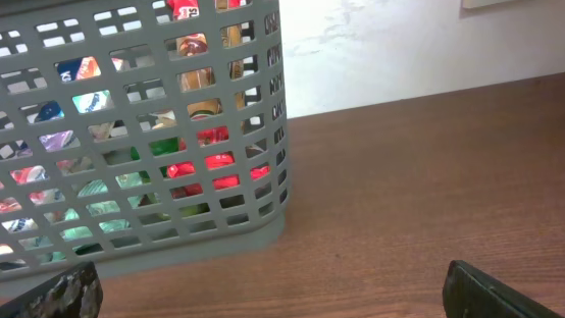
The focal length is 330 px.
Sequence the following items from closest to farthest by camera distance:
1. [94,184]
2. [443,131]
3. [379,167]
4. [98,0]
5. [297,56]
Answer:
1. [98,0]
2. [94,184]
3. [379,167]
4. [443,131]
5. [297,56]

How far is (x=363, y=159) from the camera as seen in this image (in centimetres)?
46.3

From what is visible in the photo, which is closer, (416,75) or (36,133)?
(36,133)

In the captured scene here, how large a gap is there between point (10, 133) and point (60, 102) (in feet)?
0.156

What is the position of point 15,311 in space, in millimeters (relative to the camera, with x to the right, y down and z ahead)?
(-52, 30, 63)

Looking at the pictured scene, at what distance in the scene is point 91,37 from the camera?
20.0 centimetres

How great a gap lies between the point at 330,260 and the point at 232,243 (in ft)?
0.330

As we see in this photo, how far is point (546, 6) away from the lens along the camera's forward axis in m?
0.545

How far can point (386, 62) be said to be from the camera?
58.2cm

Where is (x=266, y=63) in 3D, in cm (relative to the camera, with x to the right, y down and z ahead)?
(-1.2, -7.0, 24.3)

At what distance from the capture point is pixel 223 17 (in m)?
0.209

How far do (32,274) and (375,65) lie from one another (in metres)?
0.563

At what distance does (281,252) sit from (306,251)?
0.98 inches

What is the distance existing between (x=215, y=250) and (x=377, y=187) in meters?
0.205

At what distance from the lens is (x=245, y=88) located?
0.783 feet

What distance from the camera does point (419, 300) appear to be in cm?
27.0

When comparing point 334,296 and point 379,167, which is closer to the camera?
point 334,296

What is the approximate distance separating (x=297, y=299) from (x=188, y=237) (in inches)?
4.60

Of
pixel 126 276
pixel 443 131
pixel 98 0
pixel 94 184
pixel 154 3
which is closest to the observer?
pixel 98 0

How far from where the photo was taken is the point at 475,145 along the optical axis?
0.448 m

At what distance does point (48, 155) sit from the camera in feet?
0.791

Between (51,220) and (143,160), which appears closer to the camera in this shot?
(143,160)

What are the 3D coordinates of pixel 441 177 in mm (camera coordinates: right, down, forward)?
(191, 23, 402)
